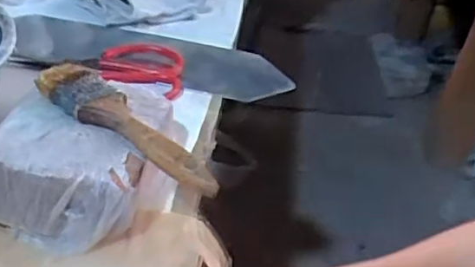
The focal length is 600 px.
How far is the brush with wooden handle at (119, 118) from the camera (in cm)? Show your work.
Edges: (49, 68), (217, 193)
Actual span ≈ 15.3 cm
Apparent span = √((217 − 49)² + (193 − 68)²) = 209 px
Distance = focal length × actual span ÷ apparent span = 600 × 15.3 ÷ 209 = 43.9 cm
